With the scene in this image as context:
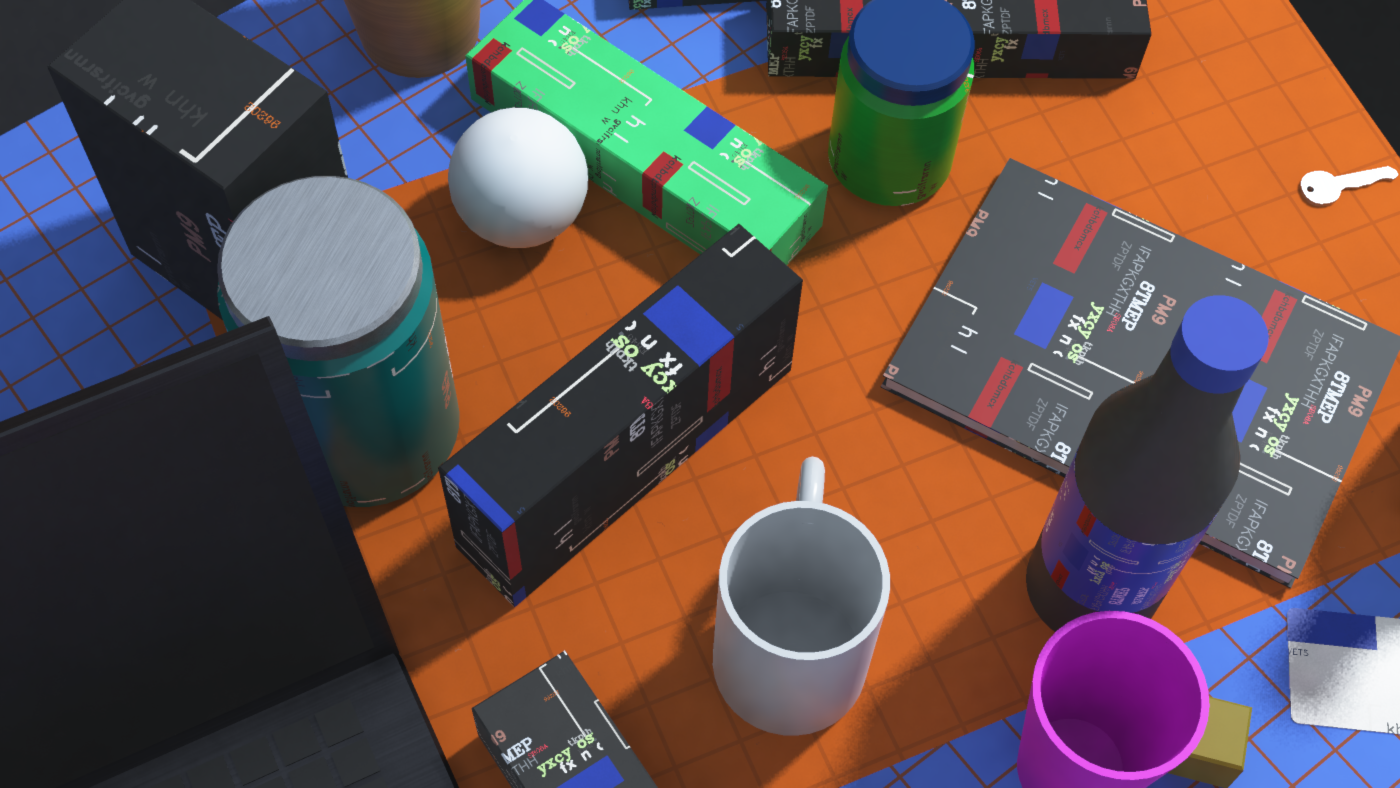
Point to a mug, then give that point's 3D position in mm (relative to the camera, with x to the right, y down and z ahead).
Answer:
(798,605), at (44, 94, 872)

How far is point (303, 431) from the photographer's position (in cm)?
75.0

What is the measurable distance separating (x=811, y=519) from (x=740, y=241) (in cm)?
13.6

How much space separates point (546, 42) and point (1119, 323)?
0.312 meters

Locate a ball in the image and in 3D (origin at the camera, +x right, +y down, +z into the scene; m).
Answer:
[517, 177], at (-0.084, -0.100, 0.906)

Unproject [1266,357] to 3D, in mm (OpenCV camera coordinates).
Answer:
(268, -17, 926)

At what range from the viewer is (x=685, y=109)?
3.130 ft

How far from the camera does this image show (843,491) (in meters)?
0.903

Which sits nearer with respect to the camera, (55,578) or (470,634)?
(55,578)

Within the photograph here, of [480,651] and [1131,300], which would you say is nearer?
[480,651]

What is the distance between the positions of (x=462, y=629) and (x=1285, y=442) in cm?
38.6

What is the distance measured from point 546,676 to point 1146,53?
0.467 metres

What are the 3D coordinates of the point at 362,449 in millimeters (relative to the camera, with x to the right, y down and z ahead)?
(-144, 24, 837)

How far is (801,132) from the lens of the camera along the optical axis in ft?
3.265

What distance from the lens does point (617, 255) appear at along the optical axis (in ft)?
3.146

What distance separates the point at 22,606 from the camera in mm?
743

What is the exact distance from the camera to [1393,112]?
1.321 metres

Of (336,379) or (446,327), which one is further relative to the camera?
(446,327)

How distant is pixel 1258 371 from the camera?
923 mm
